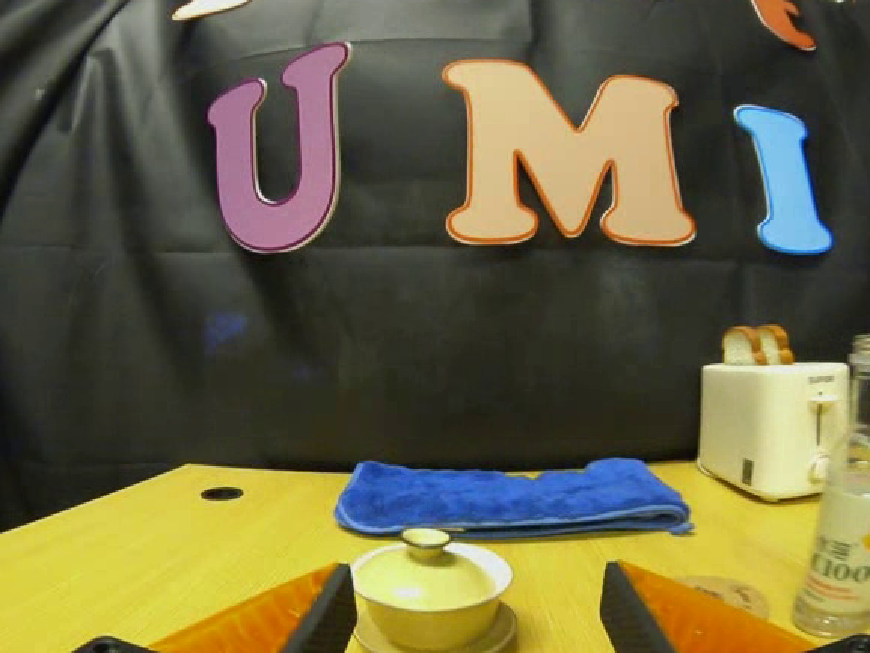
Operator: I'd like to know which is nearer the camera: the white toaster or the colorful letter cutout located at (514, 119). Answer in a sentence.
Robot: Of the colorful letter cutout located at (514, 119) and the white toaster, the one nearer the lens is the white toaster.
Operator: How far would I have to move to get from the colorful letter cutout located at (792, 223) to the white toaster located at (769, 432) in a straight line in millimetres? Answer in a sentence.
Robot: The white toaster located at (769, 432) lies at a distance from the colorful letter cutout located at (792, 223) of about 408 mm.
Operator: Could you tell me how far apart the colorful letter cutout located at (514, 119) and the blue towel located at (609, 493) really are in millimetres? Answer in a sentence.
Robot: Between the colorful letter cutout located at (514, 119) and the blue towel located at (609, 493), the distance is 516 mm.
